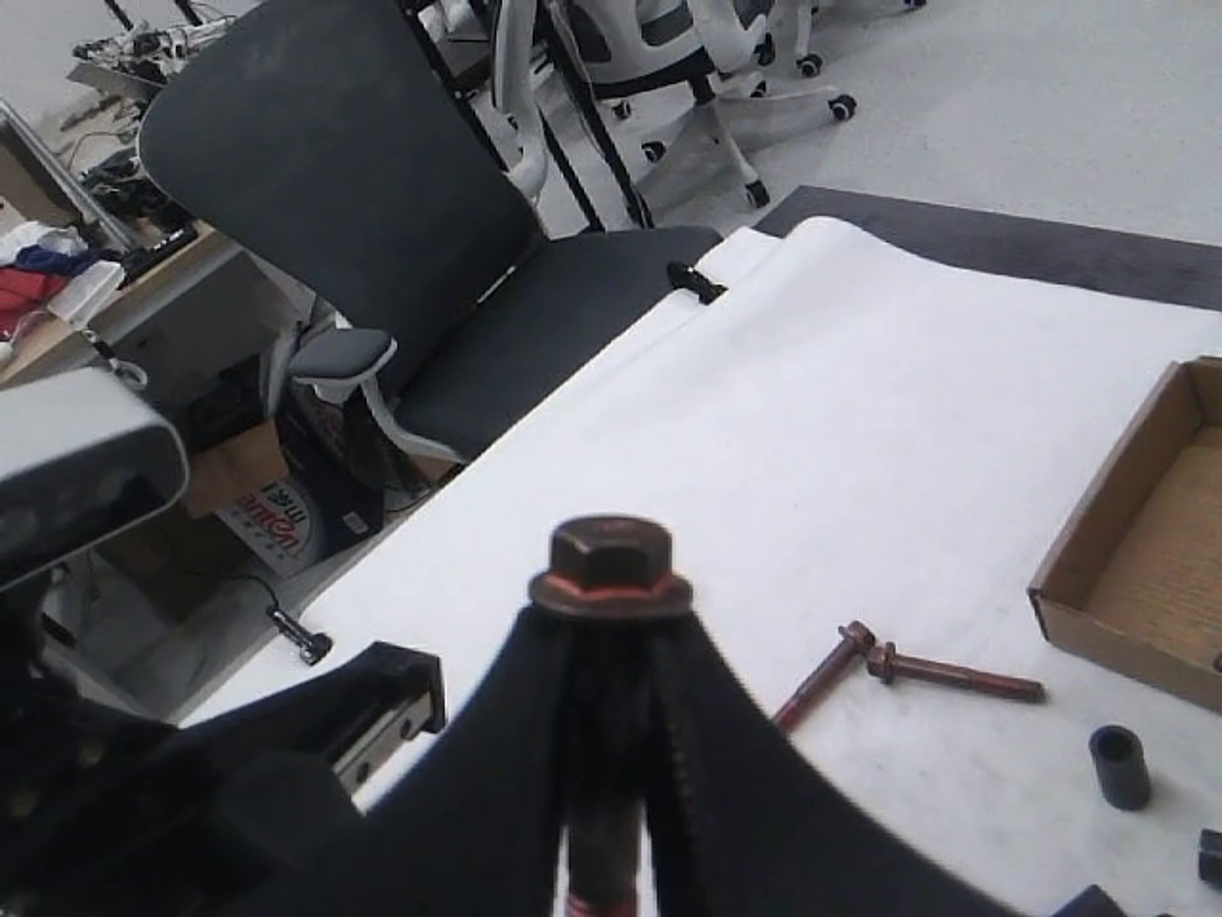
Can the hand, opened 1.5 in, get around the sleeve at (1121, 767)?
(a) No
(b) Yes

(b)

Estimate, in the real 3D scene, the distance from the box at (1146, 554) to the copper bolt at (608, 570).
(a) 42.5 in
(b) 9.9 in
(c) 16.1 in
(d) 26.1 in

(c)

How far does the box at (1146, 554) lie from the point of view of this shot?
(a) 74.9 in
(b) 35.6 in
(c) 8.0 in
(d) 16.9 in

(d)

